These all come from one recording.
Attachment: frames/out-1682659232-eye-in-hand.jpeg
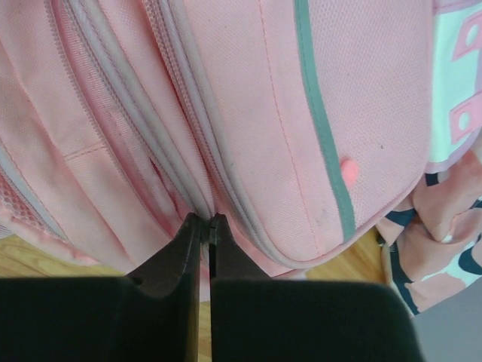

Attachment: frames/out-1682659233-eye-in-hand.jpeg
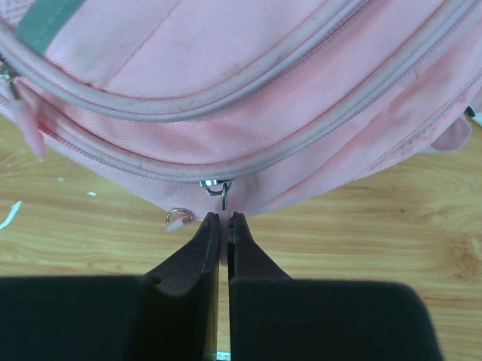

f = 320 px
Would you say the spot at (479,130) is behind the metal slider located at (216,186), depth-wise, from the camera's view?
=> Yes.
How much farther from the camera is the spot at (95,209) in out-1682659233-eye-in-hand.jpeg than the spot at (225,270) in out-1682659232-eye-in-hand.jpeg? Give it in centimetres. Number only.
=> 17.9
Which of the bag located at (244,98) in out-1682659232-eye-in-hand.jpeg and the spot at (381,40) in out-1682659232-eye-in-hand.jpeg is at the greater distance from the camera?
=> spot at (381,40) in out-1682659232-eye-in-hand.jpeg
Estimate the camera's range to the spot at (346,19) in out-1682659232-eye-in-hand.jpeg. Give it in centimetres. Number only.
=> 14.8
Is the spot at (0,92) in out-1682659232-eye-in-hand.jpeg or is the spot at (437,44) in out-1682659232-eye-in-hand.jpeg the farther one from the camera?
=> spot at (437,44) in out-1682659232-eye-in-hand.jpeg
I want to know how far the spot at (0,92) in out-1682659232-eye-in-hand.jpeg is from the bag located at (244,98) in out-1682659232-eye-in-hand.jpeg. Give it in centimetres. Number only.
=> 9.8
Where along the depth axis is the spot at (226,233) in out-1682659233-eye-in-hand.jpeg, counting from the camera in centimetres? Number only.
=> 12.0
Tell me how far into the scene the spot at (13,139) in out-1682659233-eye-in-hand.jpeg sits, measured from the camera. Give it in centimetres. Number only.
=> 24.6
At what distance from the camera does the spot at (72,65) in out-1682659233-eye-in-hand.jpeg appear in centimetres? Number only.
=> 9.8
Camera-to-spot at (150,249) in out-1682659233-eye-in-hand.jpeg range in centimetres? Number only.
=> 27.0
